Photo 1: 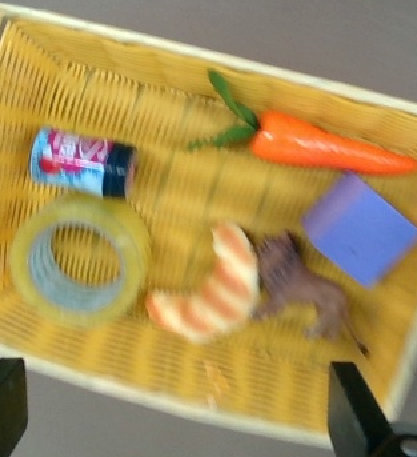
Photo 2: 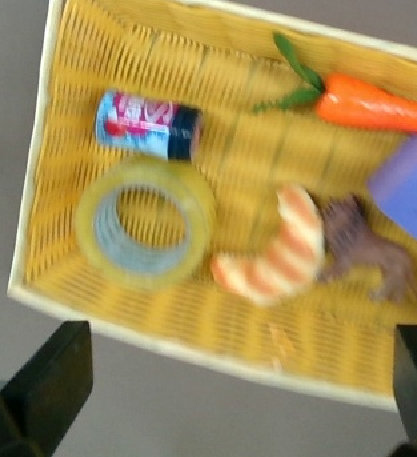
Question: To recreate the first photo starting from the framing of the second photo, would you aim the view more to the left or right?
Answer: right

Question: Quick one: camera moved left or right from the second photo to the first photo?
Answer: right

